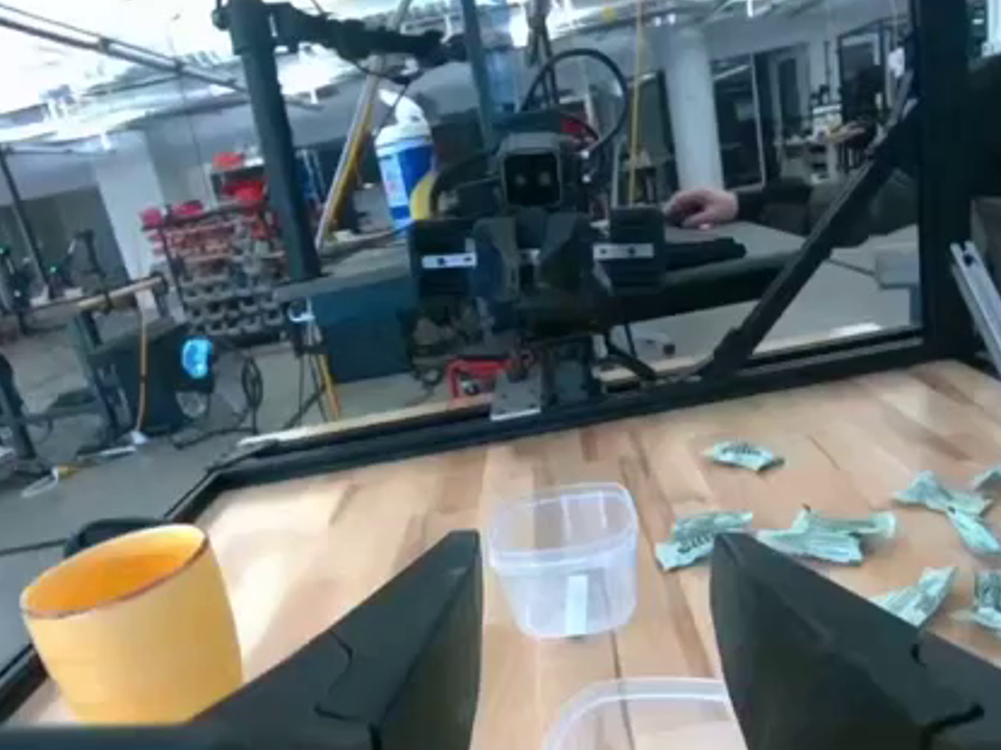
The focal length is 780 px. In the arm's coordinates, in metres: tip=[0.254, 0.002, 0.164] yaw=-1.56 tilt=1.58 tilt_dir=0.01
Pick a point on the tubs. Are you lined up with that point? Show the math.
Tubs: pixel (594, 567)
Spot straight below the gripper: below the image
Offset right in the image: about -0.004 m
Offset up in the image: about 0.296 m
Image right, in the arm's axes = (cos(yaw), sin(yaw)) = (cos(-1.56), sin(-1.56)) = (0.011, -1.000)
Image up, in the arm's axes = (-sin(yaw), cos(yaw)) = (1.000, 0.011)
Move = offset right * image right + offset up * image up = -0.004 * (0.011, -1.000) + 0.296 * (1.000, 0.011) = (0.296, 0.007) m
Target = tip + move = (0.254, 0.002) + (0.296, 0.007) = (0.550, 0.009) m
Length of the move = sqrt(0.296^2 + 0.007^2) = 0.296 m
Lined up (within 0.02 m)? 0.296 >= 0.02, so no
